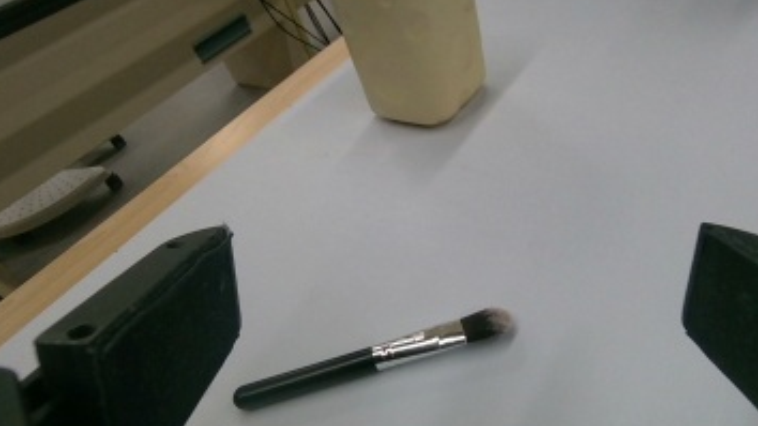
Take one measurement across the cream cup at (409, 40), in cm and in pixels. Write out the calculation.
Physical size ≈ 9.7 cm
Edge pixels: (350, 52), (478, 28)
Size in the image = √((478 − 350)² + (52 − 28)²) = 130 px
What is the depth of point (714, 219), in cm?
23.9
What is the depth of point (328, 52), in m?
0.592
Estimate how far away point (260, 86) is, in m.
2.028
